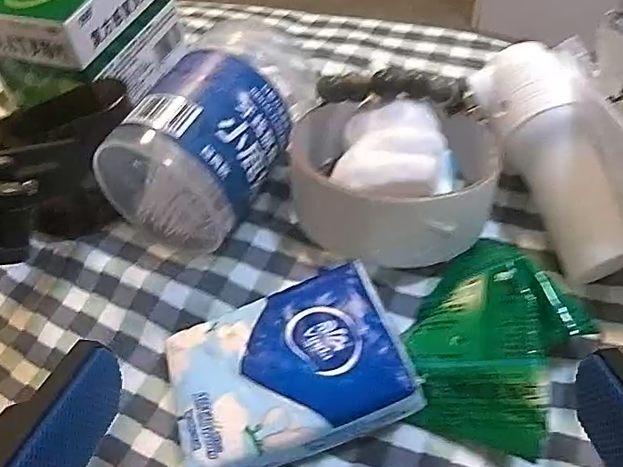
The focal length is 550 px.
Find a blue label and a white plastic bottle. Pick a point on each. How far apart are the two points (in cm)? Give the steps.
Blue label: pixel (209, 103), depth ≈ 19.5 cm
White plastic bottle: pixel (184, 167), depth ≈ 18.4 cm
Gap in the image plane ≈ 2.4 cm
Depth gap = 19.5 - 18.4 = 1.1 cm
Total distance = √(gap in the image plane² + depth gap²) = √(2.4² + 1.1²) = 2.6 cm
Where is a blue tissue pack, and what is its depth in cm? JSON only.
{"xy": [308, 368], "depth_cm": 15.4}
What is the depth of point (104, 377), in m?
0.096
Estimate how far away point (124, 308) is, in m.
0.196
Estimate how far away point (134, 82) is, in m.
0.265
